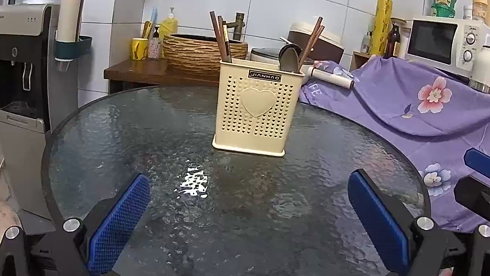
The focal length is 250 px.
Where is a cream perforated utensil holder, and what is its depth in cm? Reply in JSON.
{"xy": [257, 96], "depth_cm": 41.1}
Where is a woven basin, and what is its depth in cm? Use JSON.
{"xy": [188, 52], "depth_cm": 93.4}
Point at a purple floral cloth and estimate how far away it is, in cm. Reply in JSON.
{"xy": [426, 112], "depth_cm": 76.7}
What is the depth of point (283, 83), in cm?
40.5
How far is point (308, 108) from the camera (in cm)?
78.4
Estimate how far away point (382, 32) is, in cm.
124.4
